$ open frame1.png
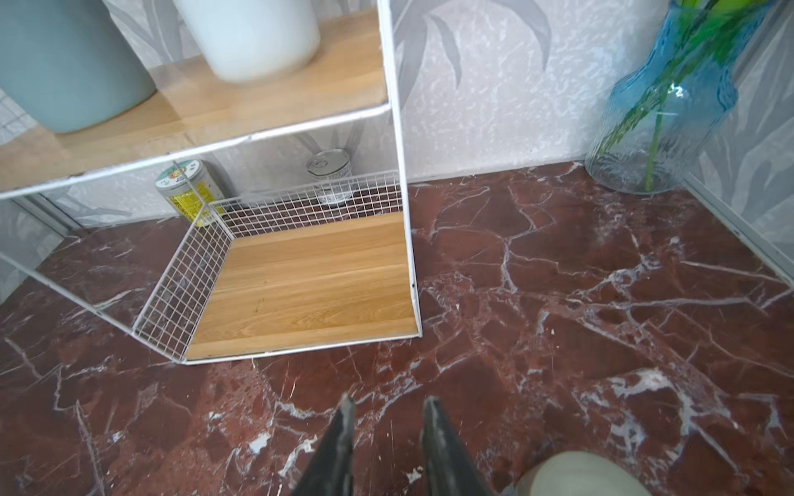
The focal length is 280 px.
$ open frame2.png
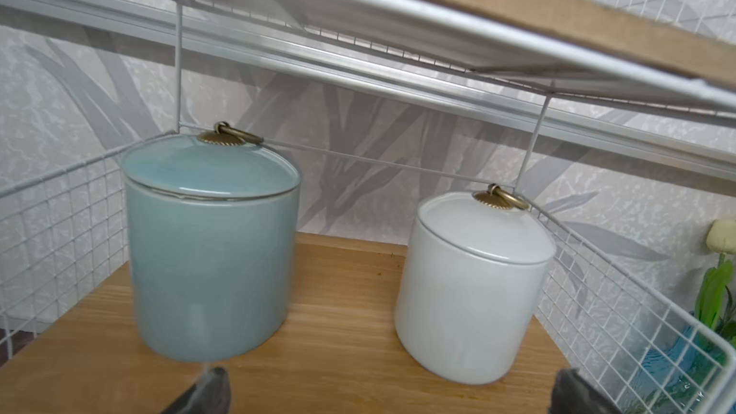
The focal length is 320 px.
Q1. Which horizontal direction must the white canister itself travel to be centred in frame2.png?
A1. left

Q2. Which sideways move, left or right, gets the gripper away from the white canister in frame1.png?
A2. right

